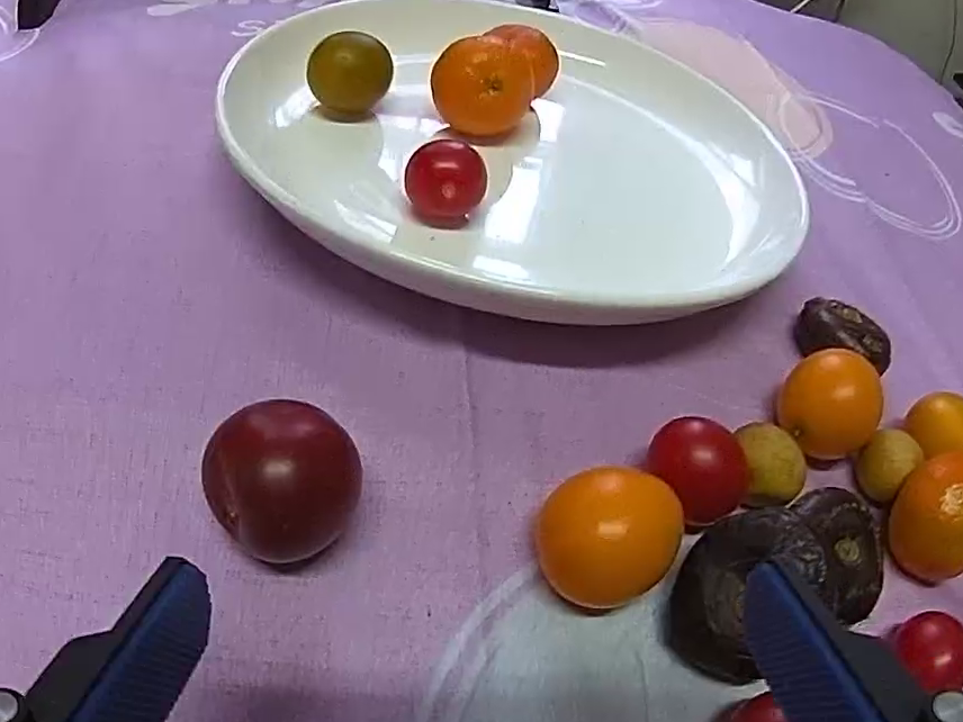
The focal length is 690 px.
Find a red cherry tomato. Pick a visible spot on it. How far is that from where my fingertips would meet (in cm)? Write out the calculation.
Where the fingertips would meet: at (473, 558), depth ~ 13.1 cm
Red cherry tomato: at (443, 178), depth ~ 23.8 cm
Forward = object depth - fingertip depth = 23.8 - 13.1 = 10.7 cm
Right of the fingertips ~ -1.1 cm
Down from the fingertips ~ -10.5 cm
Total distance = sqrt(forward**2 + right**2 + down**2) = sqrt(10.7**2 + (-1.1)**2 + (-10.5)**2) = 15.0 cm
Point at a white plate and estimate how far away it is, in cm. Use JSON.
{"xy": [644, 198], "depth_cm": 29.5}
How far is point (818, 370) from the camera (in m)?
0.213
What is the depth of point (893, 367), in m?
0.266
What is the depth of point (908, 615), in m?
0.187
